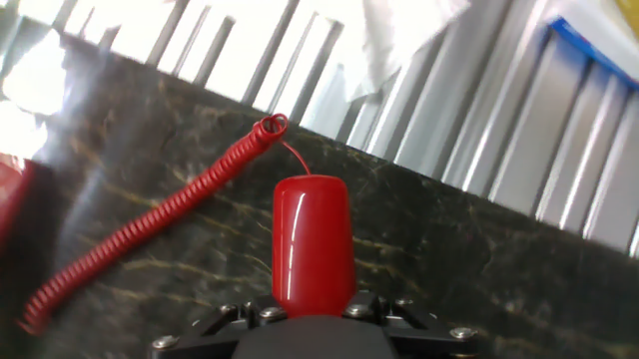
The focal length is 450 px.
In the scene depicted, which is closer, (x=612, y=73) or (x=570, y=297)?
(x=570, y=297)

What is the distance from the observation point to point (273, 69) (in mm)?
353

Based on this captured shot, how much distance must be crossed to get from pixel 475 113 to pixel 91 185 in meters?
0.299

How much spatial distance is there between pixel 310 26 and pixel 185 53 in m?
0.100

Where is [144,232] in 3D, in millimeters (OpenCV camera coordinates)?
(-130, 42, 331)

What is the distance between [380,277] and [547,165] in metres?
0.157

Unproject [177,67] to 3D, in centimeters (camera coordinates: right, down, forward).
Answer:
(-11.3, -8.4, 35.0)

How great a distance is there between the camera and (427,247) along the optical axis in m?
0.340

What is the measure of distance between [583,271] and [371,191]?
0.170 m

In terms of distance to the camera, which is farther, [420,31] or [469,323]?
[420,31]

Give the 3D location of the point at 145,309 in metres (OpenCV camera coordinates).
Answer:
(-0.129, 0.098, 0.330)

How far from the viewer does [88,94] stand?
34.5cm

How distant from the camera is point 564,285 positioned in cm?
34.0

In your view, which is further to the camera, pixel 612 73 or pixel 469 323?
pixel 612 73

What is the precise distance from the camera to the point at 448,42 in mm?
361

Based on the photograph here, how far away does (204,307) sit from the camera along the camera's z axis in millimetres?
331

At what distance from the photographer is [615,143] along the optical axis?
0.356 m

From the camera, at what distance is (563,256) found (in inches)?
13.49

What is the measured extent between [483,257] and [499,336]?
0.190 ft

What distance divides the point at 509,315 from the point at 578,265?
6.5cm

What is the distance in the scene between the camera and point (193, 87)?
0.349m
